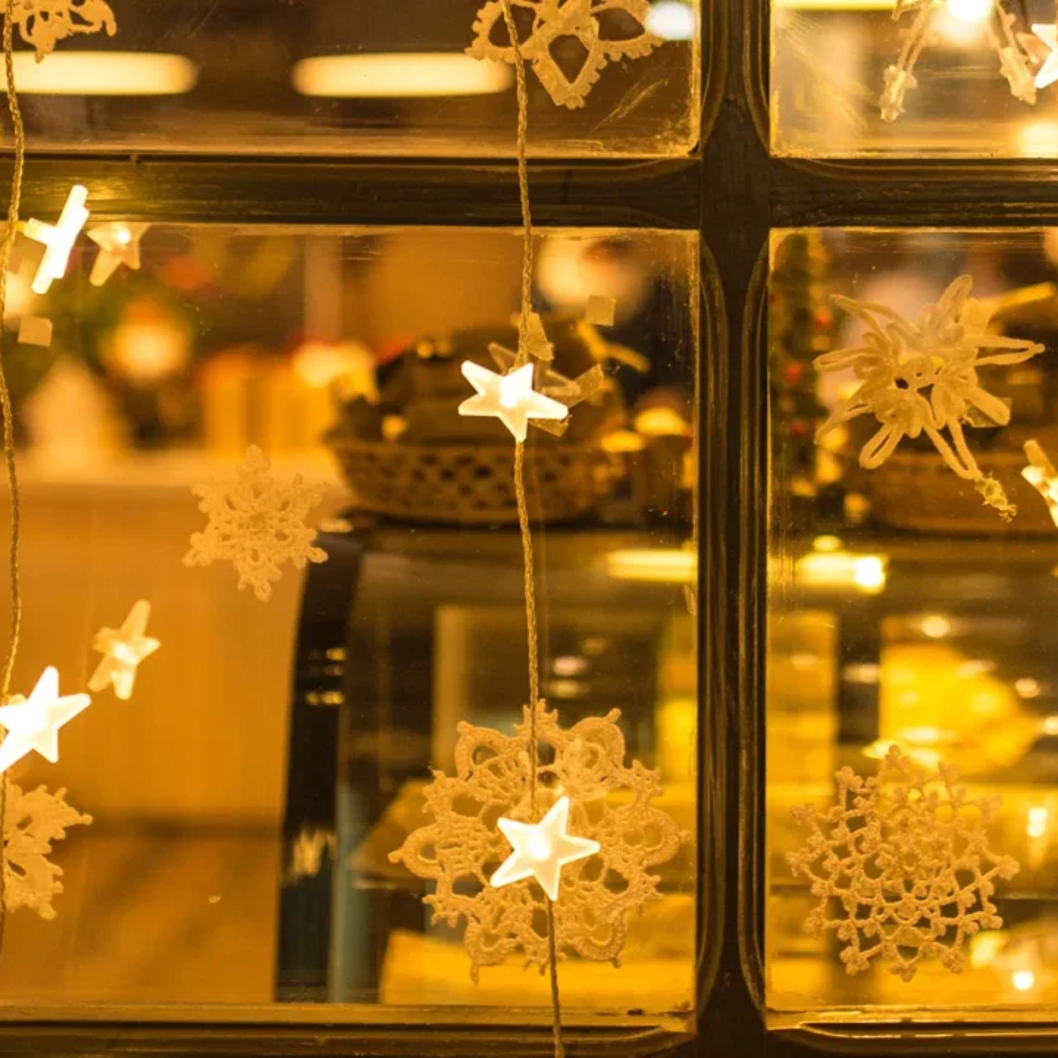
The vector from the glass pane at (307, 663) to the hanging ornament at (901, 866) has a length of 26.7 cm.
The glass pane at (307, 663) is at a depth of 77.1 cm.
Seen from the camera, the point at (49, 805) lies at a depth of 76.2 cm.
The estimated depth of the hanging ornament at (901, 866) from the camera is 76.1 cm.
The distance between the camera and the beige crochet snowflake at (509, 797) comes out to 76.1 cm.
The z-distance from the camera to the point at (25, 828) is 76.3 cm.
